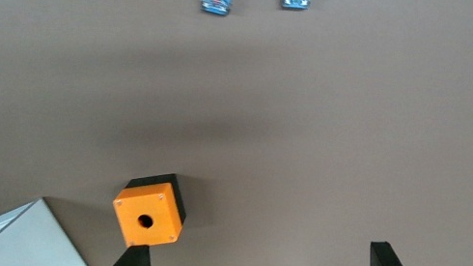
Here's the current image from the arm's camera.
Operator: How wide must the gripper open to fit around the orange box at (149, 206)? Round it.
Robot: Around 9 cm, I'd say.
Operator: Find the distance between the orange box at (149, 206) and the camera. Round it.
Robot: About 51 cm from the camera.
